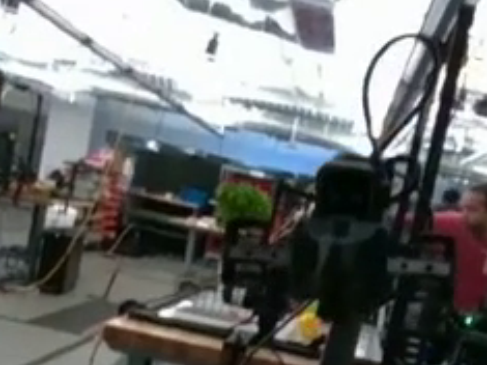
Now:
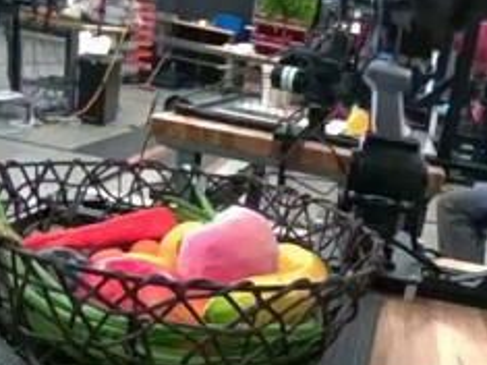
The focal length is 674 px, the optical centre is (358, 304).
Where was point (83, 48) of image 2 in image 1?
[49, 222]
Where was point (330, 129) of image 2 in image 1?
[279, 335]
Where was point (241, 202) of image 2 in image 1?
out of view
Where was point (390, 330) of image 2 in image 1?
out of view
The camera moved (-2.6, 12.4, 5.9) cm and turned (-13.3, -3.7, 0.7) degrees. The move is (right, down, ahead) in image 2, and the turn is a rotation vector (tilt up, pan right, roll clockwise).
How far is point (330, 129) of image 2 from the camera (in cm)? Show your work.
In image 1: (279, 335)
Lens distortion: small
Without the rotation = (279, 335) rotated by (13.3, 3.7, -0.7) degrees = (322, 178)
Shift in y = 178 - 129 = 49 px
Pixels from centre = 178 - 304 = -126 px
Depth = (focal length * move down - pixels from centre * move ahead) / shift = (674 * 12.4 - (-126) * 5.9) / 49 = (8357.6 - (-743.4)) / 49 = 9101 / 49 = 185.7 cm
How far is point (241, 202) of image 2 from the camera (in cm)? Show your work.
In image 1: out of view, so can't triangulate
Depth ~ 64.3 cm
